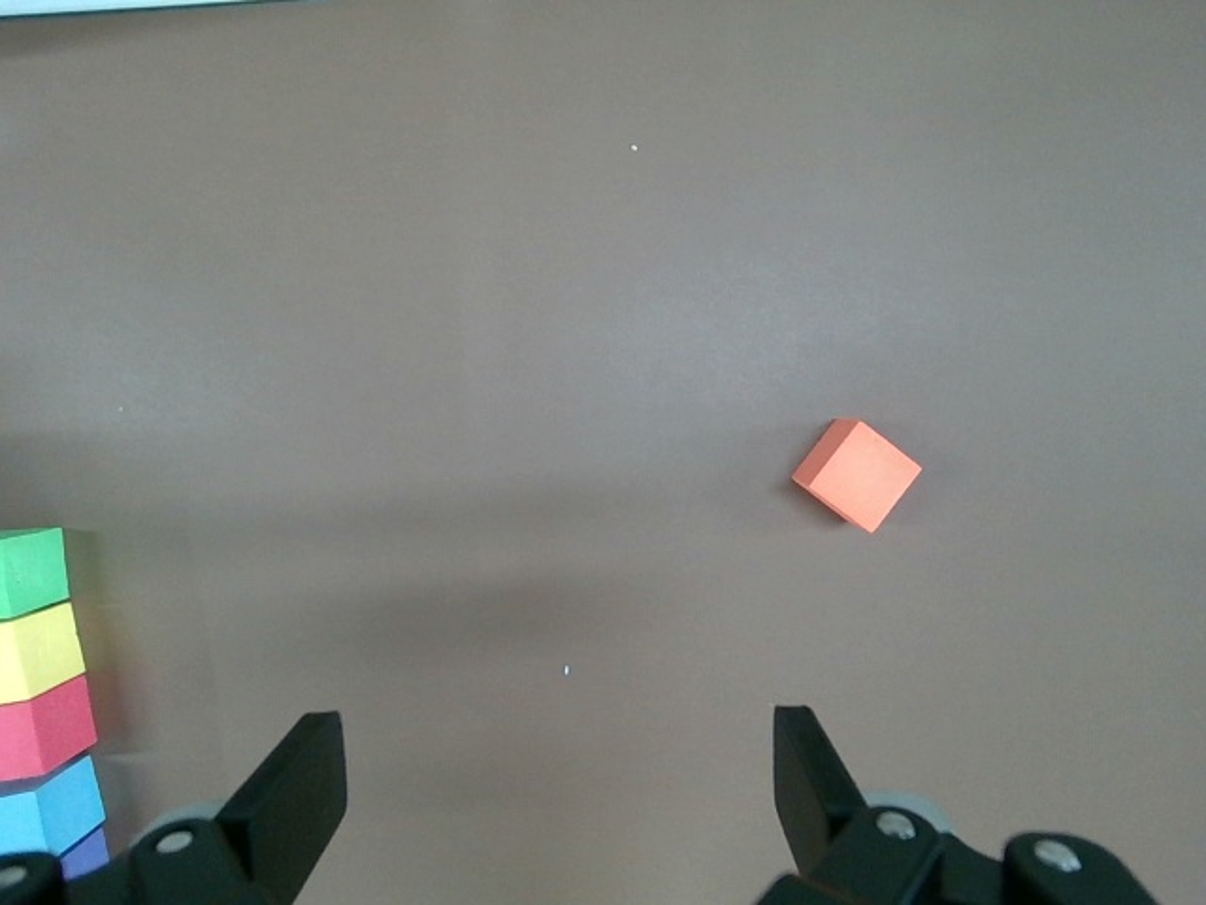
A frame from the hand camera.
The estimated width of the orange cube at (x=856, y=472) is 7.1 cm.
